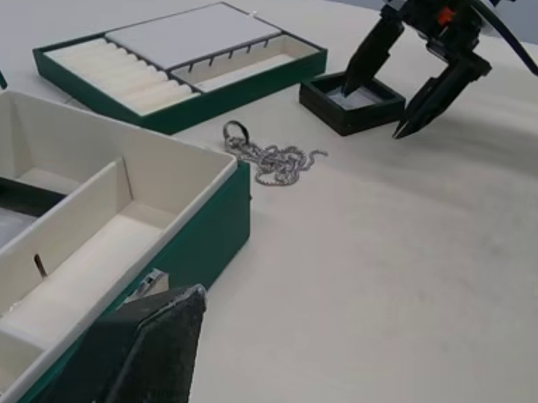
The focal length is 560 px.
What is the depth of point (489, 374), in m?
0.284
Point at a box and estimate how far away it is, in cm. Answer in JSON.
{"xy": [167, 73], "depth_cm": 46.2}
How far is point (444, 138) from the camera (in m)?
0.462
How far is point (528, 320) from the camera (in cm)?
31.5
